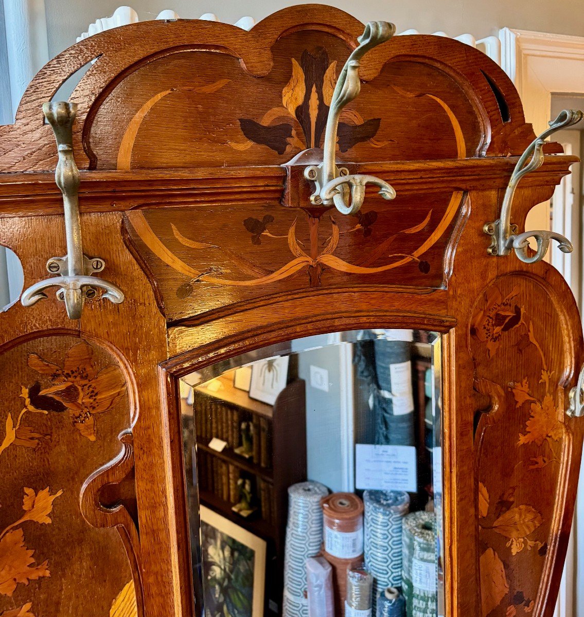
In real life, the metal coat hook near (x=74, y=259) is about 0.250 m long.
